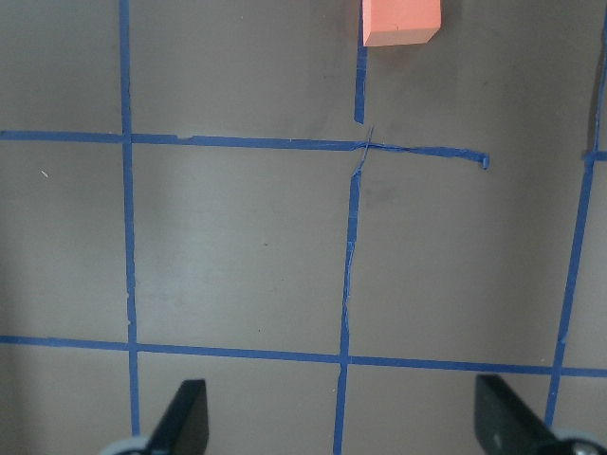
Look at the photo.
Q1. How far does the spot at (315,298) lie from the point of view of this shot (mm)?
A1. Roughly 493 millimeters.

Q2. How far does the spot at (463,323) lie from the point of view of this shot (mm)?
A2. Roughly 490 millimeters.

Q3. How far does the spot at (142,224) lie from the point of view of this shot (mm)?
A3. Roughly 487 millimeters.

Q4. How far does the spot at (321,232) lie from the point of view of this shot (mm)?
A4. Roughly 479 millimeters.

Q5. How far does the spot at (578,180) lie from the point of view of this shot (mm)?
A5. Roughly 455 millimeters.

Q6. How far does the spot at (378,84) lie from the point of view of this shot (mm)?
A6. Roughly 448 millimeters.

